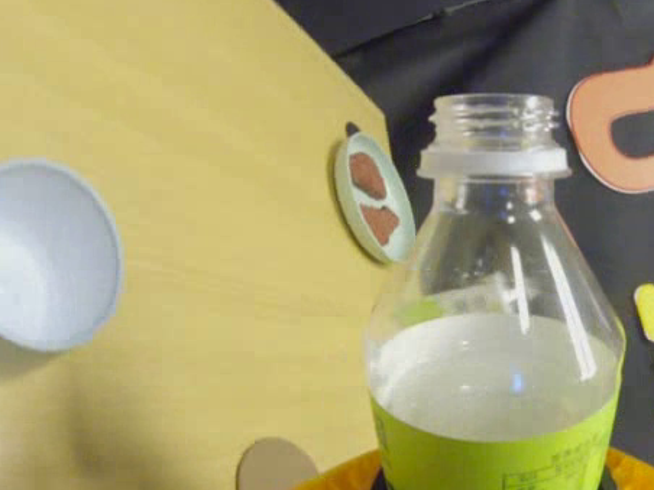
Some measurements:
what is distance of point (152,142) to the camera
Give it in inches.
Looks like 13.5 in.
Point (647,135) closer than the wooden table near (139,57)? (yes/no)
no
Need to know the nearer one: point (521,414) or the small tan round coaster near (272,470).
I'd say point (521,414).
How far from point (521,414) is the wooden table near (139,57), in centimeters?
They're about 38.9 cm apart.
